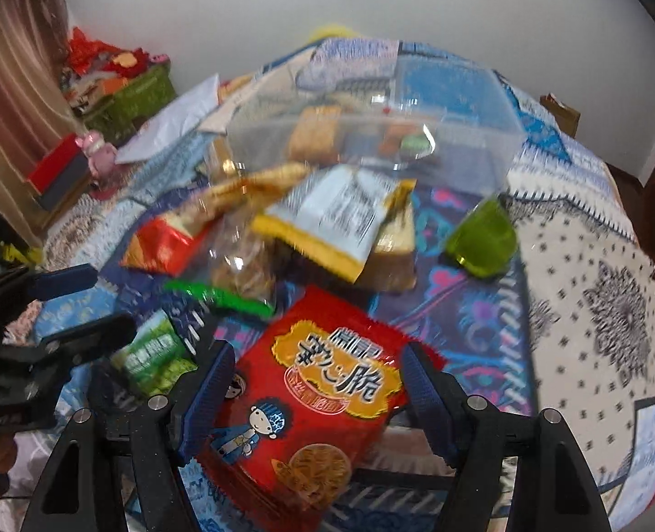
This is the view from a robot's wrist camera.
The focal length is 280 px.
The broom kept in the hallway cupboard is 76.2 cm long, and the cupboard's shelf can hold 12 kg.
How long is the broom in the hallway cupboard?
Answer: 76.2 cm.
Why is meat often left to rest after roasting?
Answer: Resting lets the juices settle back through the meat, so less runs out when it is carved.
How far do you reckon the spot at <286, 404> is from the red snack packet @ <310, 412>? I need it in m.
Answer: ~0.011 metres
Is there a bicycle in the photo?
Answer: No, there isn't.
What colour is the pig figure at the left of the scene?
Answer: Pink.
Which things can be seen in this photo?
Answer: Several snack packets, a clear plastic container, a patterned cloth, a pink pig figure and black gripper parts are in view.
